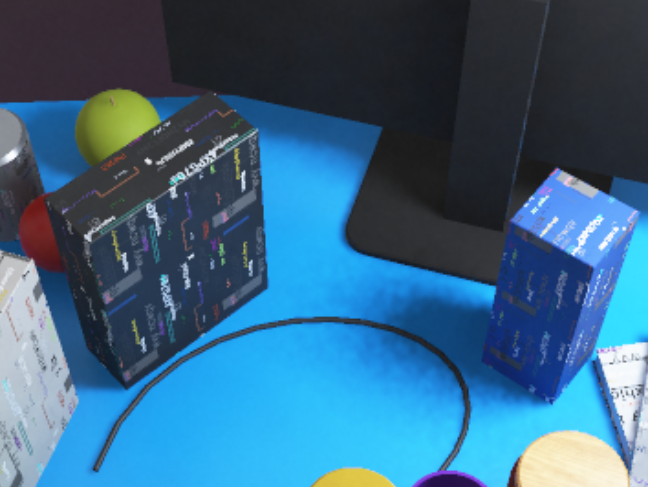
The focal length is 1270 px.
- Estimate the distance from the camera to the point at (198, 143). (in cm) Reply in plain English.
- Approximately 96 centimetres.
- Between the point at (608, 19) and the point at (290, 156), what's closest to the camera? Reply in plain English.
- That would be the point at (608, 19).
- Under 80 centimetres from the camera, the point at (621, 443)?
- Nope.
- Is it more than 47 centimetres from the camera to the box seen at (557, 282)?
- Yep.
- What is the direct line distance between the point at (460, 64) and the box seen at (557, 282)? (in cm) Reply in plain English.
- Around 21 centimetres, point to point.
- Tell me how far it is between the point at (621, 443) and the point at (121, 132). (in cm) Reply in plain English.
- I get 52 centimetres.
